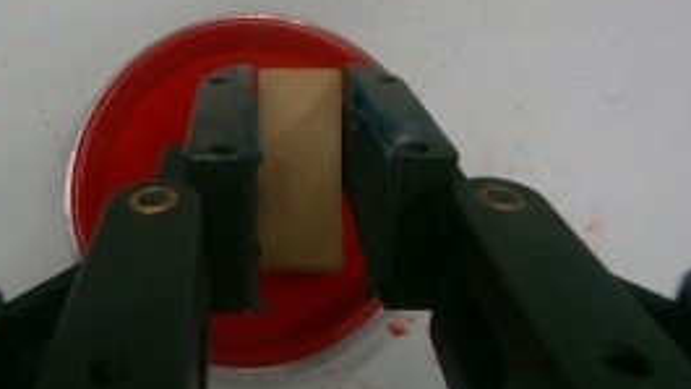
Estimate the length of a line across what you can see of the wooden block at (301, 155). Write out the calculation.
Real span ~ 3.7 cm
Edges: (301, 69), (301, 272)
Span in pixels = 272 - 69 = 203 px
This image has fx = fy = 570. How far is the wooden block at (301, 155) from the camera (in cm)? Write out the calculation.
Depth = focal length * real span / span in pixels = 570 * 3.7 / 203 = 10.4 cm
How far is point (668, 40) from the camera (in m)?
0.14
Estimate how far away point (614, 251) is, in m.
0.13
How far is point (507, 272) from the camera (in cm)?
6.4
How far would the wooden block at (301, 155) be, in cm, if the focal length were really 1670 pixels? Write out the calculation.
Depth = focal length * real span / span in pixels = 1670 * 3.7 / 203 = 30.4 cm
